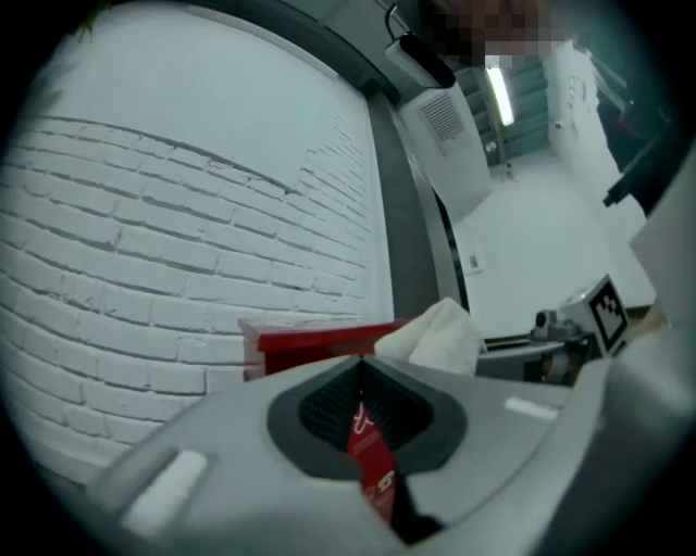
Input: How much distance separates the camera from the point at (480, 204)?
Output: Somewhere near 254.5 centimetres.
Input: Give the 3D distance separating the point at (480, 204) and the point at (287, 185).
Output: About 355.0 centimetres.
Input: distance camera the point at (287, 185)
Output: 46.3 centimetres from the camera.
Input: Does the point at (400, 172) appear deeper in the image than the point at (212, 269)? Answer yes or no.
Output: Yes
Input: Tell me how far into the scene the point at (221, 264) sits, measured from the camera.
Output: 30.3 centimetres.
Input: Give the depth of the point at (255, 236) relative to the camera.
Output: 36.9 centimetres from the camera.
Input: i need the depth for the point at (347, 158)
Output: I'd say 74.2 centimetres.
